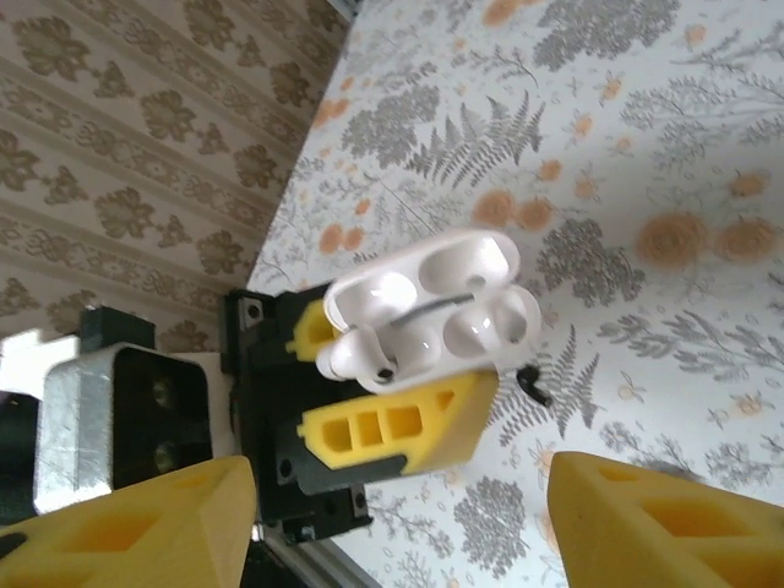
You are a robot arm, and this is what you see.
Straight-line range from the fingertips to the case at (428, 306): 62 millimeters.
